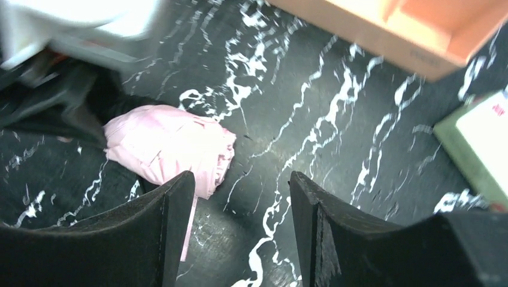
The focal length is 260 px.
### In this picture, how far from the camera is the pink fabric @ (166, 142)?
20.6 cm

### How far left or right of the fingertips is the pink fabric?
Left: 6.1 cm

